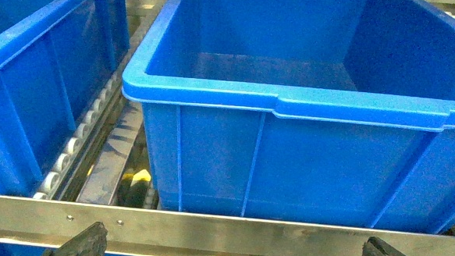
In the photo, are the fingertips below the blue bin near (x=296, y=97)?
Yes.
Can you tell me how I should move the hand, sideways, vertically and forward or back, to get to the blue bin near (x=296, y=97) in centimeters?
Right: 5.3 centimeters / up: 0.6 centimeters / forward: 13.3 centimeters.
